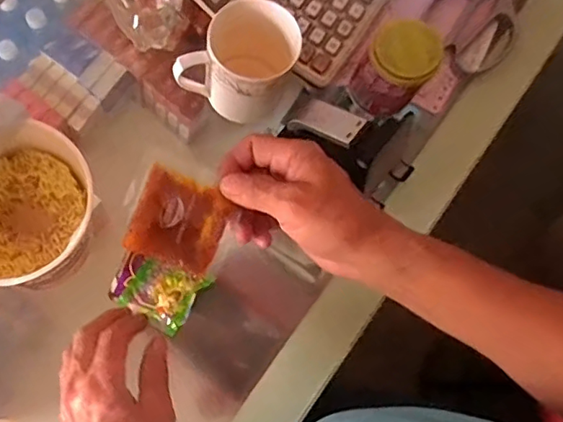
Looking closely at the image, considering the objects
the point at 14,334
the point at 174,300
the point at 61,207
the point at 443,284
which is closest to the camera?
the point at 443,284

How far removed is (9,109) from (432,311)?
33.8 cm

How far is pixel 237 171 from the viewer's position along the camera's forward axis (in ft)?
1.369

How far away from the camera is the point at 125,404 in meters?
0.354

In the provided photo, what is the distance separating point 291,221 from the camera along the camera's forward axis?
15.22 inches

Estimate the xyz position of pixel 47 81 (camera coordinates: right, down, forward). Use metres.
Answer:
(-0.320, -0.179, 0.721)

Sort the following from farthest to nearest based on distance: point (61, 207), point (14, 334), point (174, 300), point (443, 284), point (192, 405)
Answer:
point (192, 405) > point (14, 334) > point (174, 300) > point (61, 207) > point (443, 284)

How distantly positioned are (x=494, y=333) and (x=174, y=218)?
0.768ft

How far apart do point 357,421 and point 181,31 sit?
56.5cm

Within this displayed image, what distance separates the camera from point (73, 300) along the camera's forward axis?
747 mm

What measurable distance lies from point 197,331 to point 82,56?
40.5cm

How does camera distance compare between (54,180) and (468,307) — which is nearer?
(468,307)

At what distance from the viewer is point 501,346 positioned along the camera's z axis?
40.1 centimetres

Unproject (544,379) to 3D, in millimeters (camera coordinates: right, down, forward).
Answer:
(170, 114, 398)

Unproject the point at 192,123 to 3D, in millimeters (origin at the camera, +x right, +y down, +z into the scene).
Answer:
(-127, -121, 766)

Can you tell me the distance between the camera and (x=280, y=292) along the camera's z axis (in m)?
0.702

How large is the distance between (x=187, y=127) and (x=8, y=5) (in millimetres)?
404

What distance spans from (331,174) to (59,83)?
0.495 meters

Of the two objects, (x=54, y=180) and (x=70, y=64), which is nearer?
(x=54, y=180)

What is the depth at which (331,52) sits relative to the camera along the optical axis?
1.912 ft

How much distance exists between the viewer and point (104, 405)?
344 millimetres

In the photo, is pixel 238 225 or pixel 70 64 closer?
pixel 238 225

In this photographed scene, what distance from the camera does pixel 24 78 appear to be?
28.29 inches
